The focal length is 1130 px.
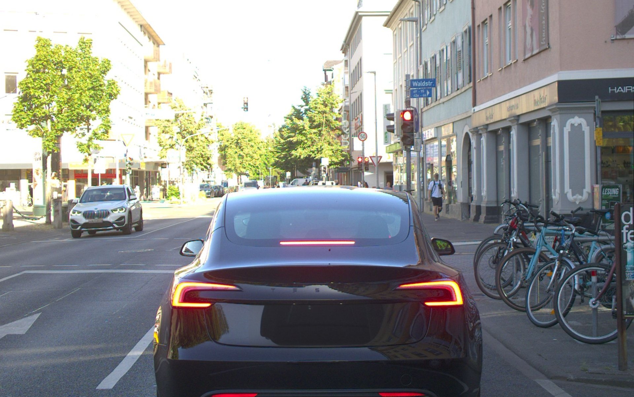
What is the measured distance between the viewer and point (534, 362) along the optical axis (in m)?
9.53

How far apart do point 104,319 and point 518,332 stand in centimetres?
453

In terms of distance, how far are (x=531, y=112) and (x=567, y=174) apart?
4.33 m

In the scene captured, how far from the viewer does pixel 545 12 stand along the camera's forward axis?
2972 cm

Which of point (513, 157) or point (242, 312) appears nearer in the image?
point (242, 312)

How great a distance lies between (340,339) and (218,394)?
0.68 meters

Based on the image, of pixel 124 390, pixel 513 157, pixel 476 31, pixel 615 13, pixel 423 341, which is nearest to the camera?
pixel 423 341

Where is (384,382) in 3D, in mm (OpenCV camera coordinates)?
(349, 939, 5703)

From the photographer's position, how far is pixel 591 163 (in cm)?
2701

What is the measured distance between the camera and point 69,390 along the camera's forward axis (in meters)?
8.27

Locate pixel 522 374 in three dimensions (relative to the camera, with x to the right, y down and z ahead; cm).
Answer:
(162, 139, 883)

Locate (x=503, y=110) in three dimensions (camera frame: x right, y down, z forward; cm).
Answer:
(594, -264, 3575)

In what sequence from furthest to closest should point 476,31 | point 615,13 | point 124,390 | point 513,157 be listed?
point 476,31
point 513,157
point 615,13
point 124,390

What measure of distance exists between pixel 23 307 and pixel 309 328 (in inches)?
362

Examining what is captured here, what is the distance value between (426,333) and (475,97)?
121 feet

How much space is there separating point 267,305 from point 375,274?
1.87ft

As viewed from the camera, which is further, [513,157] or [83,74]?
[83,74]

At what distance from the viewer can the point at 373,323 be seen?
5623 millimetres

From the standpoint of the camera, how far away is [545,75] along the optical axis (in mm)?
30095

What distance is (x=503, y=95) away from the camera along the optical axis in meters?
36.1

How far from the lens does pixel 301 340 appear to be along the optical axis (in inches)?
224

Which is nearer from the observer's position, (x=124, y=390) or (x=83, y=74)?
(x=124, y=390)

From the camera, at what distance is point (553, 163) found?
30.1m
